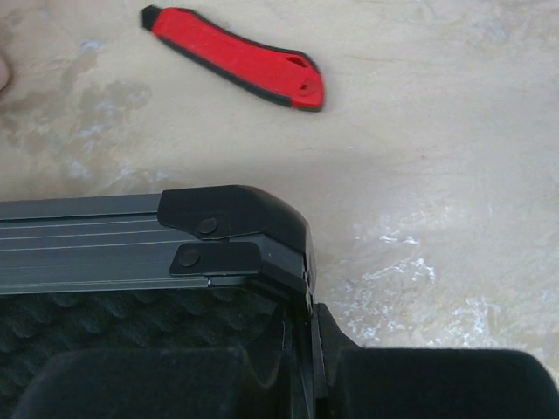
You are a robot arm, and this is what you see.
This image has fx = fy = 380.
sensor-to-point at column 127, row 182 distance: 312mm
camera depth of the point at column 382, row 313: 286mm
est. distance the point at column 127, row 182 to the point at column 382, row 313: 226mm
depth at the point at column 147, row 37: 309mm
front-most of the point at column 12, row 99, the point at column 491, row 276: The point at column 491, row 276
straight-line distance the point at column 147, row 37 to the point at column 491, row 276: 326mm
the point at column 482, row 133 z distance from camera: 274mm
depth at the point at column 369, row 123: 286mm
